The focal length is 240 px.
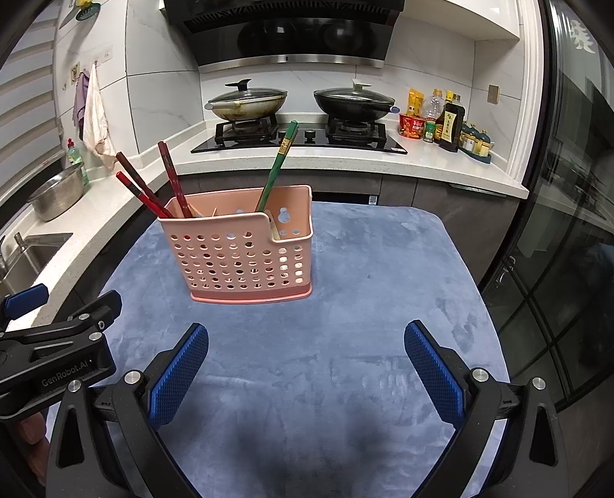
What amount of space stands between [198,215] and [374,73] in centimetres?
114.1

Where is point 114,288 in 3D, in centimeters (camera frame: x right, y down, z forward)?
(-36.3, 7.1, 34.7)

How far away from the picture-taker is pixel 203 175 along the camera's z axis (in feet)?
2.364

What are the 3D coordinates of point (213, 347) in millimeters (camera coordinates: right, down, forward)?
(-122, 128, 282)

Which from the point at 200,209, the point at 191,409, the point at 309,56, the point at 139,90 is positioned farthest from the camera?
the point at 309,56

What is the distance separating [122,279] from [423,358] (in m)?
0.491

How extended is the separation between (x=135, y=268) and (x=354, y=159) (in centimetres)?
62.7

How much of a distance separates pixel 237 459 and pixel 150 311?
258 millimetres

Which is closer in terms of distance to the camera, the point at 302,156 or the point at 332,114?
the point at 302,156

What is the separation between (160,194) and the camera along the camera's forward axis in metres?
0.650

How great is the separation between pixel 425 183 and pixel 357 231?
1.345 feet

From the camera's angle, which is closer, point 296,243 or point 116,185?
point 296,243

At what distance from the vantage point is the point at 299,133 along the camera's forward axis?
88.4cm

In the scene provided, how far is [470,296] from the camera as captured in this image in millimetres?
341

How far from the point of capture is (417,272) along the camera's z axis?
387 mm

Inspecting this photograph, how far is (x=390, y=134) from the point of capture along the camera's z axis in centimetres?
98.2

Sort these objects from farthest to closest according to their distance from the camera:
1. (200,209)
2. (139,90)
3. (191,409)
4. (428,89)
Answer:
(428,89) → (139,90) → (200,209) → (191,409)

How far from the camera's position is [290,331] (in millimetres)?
306

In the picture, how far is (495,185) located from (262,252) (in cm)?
85.9

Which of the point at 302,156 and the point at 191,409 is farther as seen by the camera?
the point at 302,156

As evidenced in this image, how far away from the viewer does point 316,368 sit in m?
0.265

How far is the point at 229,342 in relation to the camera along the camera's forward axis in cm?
29.0

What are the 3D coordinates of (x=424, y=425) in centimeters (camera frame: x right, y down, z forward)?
(13.4, 19.9, 19.7)
